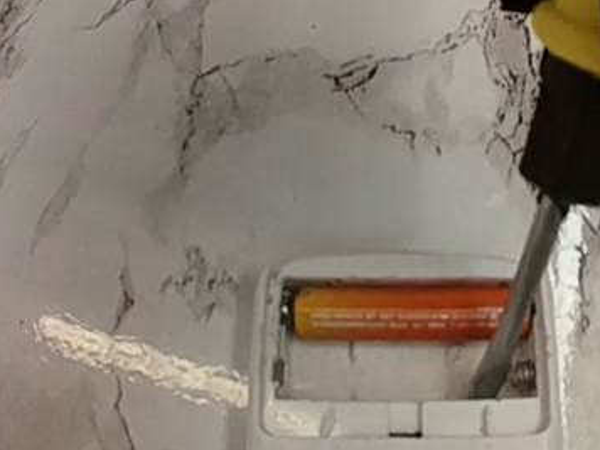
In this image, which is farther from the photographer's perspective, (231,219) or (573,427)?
(231,219)

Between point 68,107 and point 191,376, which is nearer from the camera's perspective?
point 191,376

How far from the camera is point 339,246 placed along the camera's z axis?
4.71 inches

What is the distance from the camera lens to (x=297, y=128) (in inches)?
5.14

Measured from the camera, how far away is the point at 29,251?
12.4 cm

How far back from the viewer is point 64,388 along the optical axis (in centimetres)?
11.2

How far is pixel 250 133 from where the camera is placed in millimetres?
131

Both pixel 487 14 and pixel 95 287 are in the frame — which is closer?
pixel 95 287

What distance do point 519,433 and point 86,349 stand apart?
0.087 m

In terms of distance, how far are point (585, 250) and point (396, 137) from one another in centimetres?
5.0

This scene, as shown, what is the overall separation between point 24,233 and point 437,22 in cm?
11.6

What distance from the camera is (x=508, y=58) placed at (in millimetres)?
136

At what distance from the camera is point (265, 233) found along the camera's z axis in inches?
4.79

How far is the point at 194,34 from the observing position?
0.143 metres

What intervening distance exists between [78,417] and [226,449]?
3.2 cm

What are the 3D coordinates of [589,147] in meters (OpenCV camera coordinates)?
(0.032, -0.009, 0.057)

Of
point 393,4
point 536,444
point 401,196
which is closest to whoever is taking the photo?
point 536,444

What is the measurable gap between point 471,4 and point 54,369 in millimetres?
138

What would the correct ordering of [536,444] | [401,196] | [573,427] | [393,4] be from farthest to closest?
[393,4]
[401,196]
[573,427]
[536,444]

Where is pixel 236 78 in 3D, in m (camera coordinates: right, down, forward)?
(-0.016, -0.036, 0.137)

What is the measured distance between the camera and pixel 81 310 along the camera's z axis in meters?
0.118

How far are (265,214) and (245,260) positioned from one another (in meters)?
0.011

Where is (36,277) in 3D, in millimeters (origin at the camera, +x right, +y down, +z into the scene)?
(-61, 12, 121)
